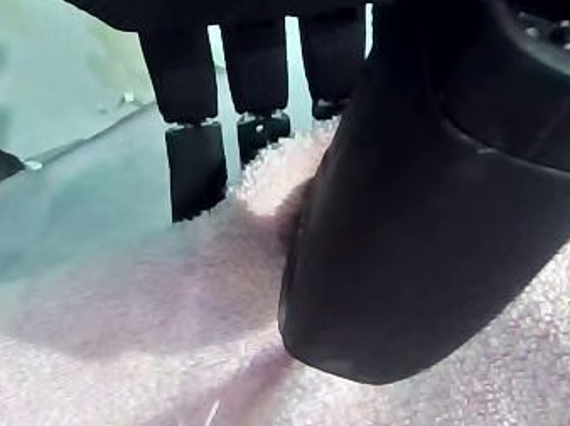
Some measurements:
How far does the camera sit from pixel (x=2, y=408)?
13.4cm.

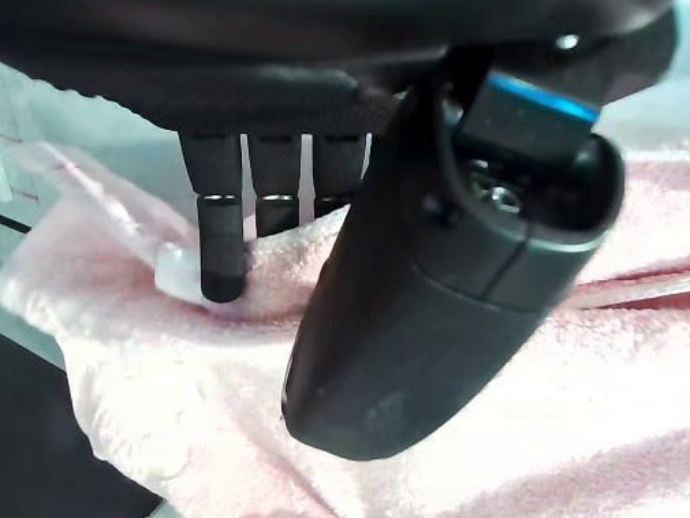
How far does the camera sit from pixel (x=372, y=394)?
6.8cm.

